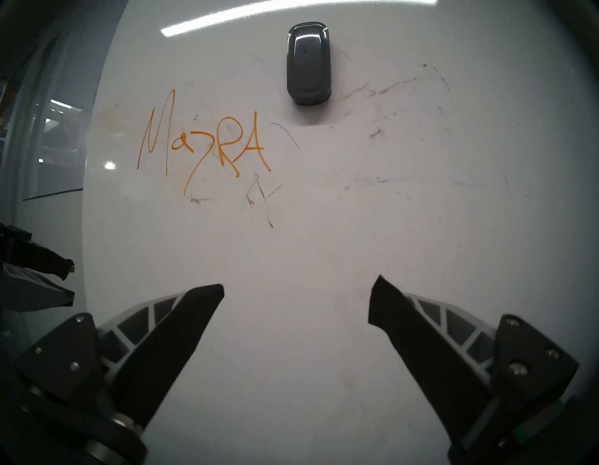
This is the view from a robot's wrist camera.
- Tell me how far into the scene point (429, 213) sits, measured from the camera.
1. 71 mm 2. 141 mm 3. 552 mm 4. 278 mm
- 4. 278 mm
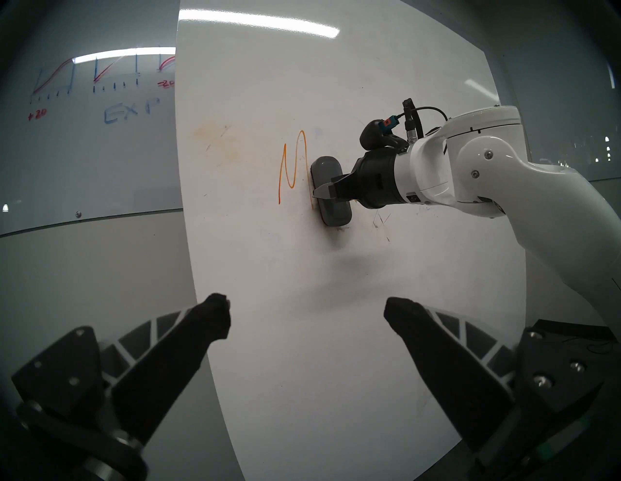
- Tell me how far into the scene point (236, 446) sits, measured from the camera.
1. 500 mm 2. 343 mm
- 2. 343 mm
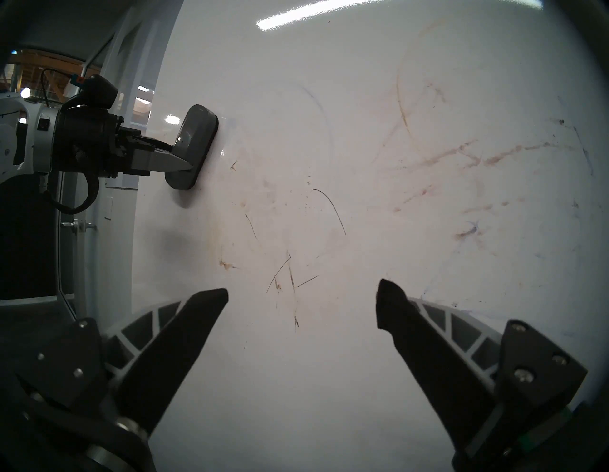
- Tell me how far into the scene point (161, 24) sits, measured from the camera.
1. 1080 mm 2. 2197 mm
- 1. 1080 mm
